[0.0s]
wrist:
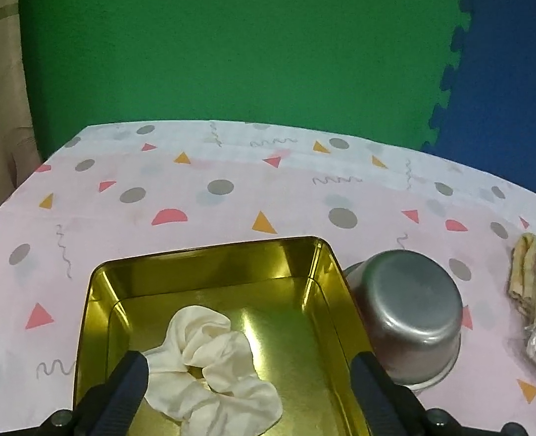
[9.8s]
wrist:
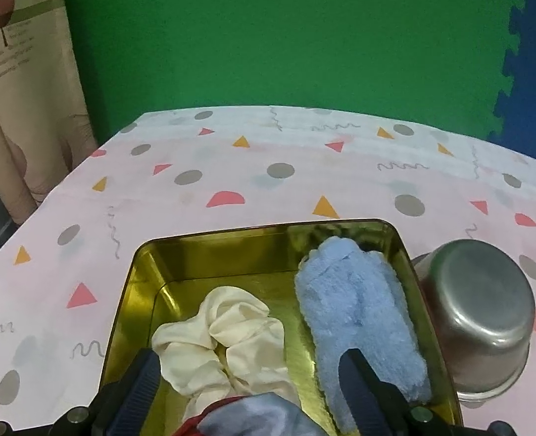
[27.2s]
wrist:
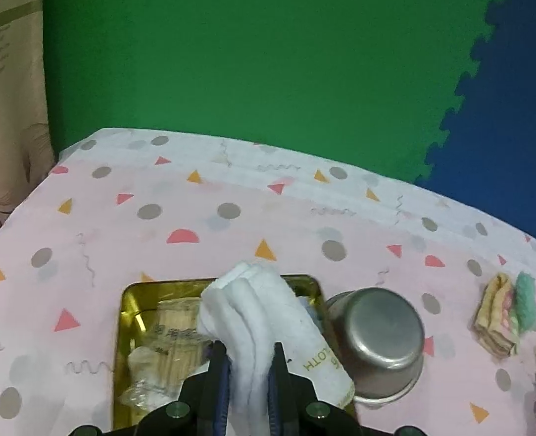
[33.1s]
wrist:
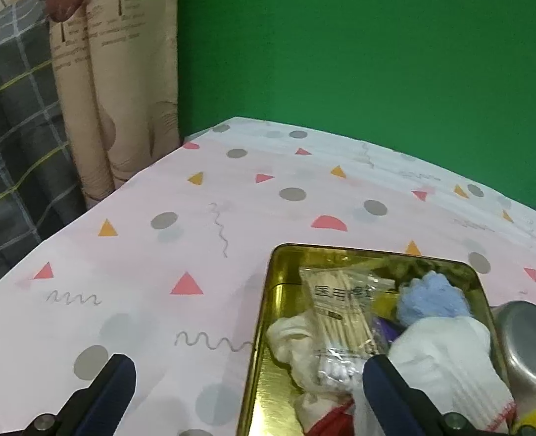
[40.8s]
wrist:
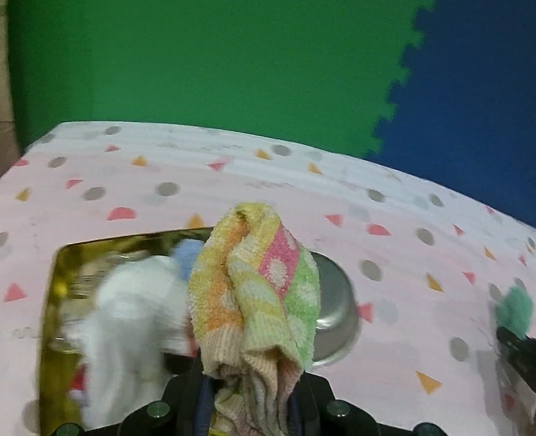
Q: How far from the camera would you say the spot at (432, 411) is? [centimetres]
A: 23.3 cm
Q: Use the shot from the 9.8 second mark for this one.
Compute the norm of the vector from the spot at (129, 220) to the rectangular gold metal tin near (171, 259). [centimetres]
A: 11.6 cm
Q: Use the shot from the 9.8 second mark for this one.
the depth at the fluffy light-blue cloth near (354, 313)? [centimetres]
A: 16.8 cm
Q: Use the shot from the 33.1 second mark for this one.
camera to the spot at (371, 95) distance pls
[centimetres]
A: 48.0 cm
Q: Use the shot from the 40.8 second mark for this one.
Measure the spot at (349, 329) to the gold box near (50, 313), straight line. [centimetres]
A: 28.1 cm
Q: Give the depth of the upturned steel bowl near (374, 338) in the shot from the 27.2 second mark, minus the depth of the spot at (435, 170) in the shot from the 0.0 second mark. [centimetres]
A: -19.4 cm
